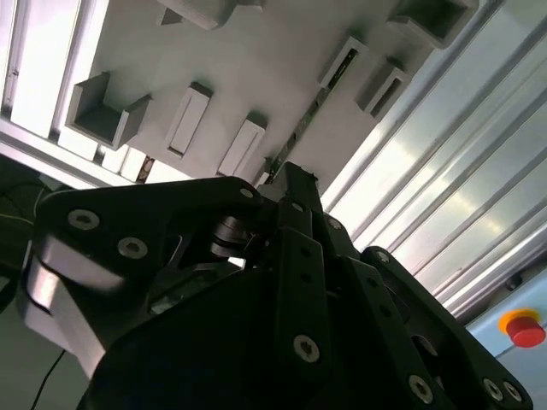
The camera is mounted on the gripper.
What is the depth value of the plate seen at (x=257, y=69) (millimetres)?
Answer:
Around 244 mm.
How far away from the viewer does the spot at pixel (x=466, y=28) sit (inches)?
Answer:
9.1 in or so.
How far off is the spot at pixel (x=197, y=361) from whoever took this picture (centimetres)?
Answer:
About 6.1 cm from the camera.
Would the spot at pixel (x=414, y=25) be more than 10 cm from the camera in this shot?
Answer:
yes
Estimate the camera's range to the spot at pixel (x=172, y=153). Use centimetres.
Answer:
Estimated at 27.0 cm.
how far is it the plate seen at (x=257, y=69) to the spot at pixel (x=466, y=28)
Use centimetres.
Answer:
It comes to 14.7 cm.
